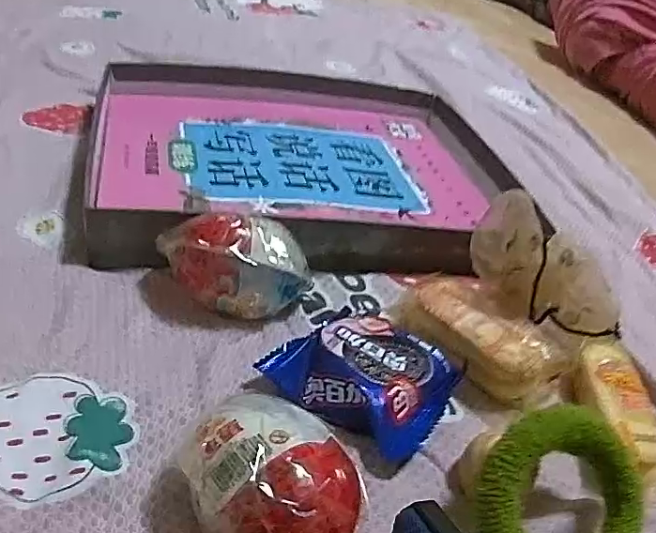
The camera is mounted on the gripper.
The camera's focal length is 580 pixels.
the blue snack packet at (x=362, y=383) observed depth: 232 millimetres
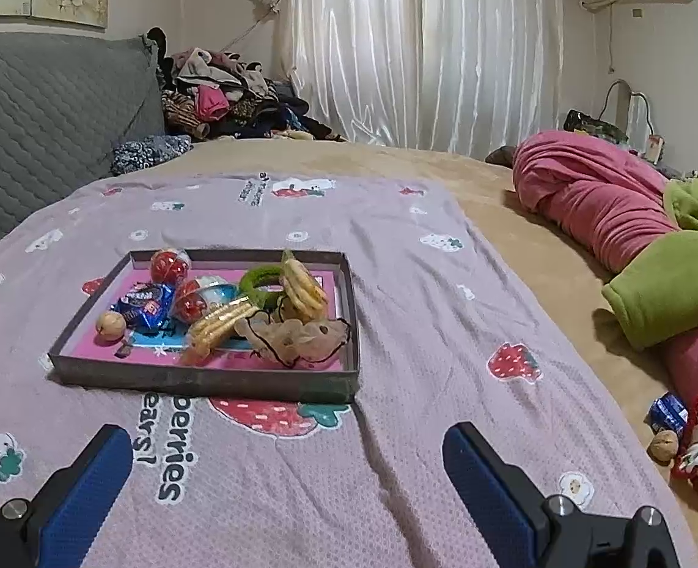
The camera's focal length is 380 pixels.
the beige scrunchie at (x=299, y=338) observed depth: 327 millimetres
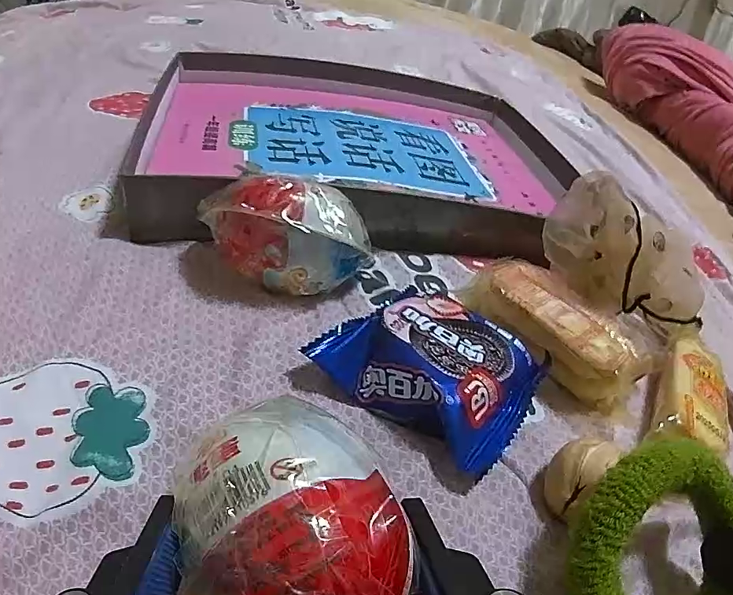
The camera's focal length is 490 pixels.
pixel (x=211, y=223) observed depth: 193 millimetres
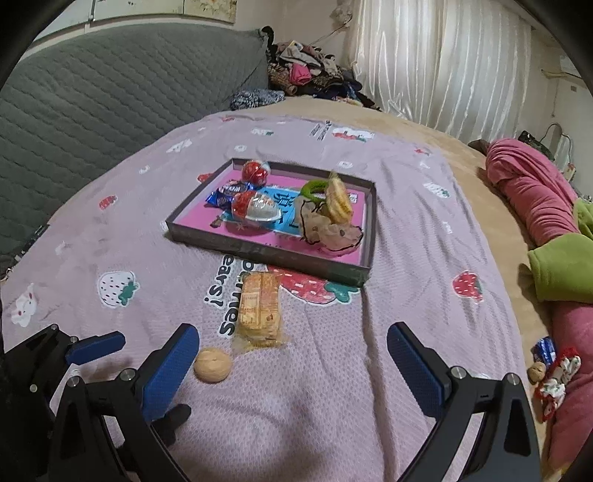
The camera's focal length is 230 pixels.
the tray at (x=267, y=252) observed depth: 288 millimetres
